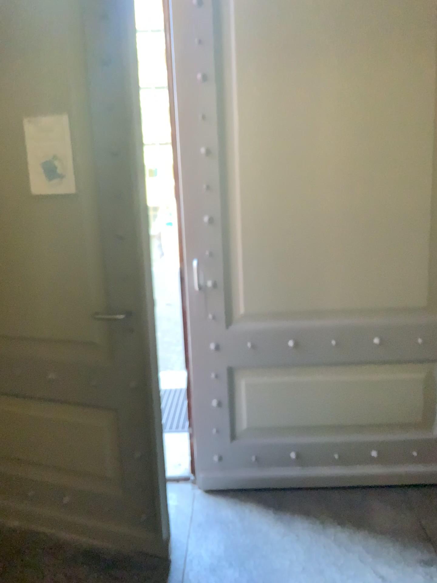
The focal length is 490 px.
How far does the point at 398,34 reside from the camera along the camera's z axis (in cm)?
208

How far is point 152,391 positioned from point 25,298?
70cm

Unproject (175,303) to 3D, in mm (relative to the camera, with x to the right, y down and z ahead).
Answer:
(-203, 85, 2363)

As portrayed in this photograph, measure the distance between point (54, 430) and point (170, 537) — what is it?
70 cm

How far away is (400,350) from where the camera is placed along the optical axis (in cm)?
235

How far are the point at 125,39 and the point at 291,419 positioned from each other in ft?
5.98

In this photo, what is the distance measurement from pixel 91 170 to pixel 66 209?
194 millimetres

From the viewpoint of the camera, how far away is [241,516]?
227cm

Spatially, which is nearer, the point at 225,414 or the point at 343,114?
the point at 343,114

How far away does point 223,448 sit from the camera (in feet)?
8.16

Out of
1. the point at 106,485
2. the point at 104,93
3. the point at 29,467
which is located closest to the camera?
the point at 104,93

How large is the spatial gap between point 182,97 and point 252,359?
49.0 inches

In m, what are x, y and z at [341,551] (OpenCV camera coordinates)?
(0.51, 1.10, 2.04)

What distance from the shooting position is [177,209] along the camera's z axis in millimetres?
2238

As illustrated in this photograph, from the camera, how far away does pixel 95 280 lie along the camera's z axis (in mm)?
1951

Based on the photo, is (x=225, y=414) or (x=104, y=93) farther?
(x=225, y=414)

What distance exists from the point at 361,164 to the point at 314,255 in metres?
0.45

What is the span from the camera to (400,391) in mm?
2395

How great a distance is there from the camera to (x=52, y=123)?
1.87 metres

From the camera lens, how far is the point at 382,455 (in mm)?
2453

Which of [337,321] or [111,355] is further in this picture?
[337,321]

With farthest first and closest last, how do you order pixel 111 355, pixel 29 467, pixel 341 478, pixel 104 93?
pixel 341 478 > pixel 29 467 > pixel 111 355 > pixel 104 93

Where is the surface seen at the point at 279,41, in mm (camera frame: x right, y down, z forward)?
(266, -1041, 2100)
